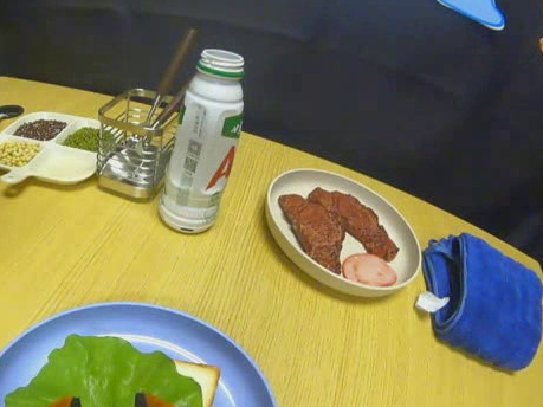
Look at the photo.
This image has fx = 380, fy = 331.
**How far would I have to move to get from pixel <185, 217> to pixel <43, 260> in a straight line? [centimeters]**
14.9 cm

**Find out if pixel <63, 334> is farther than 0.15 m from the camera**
Yep

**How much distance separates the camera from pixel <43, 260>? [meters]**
0.297 m

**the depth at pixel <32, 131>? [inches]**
17.3 in

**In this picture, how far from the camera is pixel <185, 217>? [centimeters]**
37.7 cm

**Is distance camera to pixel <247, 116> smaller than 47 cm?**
Nope

